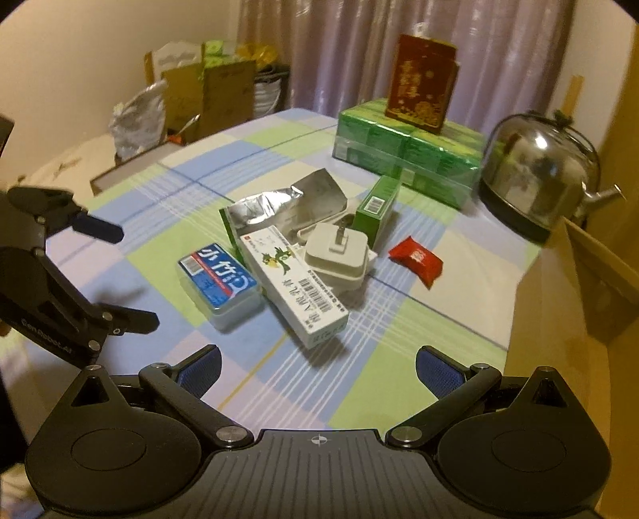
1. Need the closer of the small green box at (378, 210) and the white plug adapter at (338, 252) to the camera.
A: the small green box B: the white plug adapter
B
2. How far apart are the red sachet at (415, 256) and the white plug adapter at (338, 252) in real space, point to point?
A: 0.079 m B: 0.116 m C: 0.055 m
B
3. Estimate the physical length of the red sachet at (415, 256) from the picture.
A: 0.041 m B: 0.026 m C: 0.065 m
C
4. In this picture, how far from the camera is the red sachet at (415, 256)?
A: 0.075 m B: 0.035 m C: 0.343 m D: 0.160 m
C
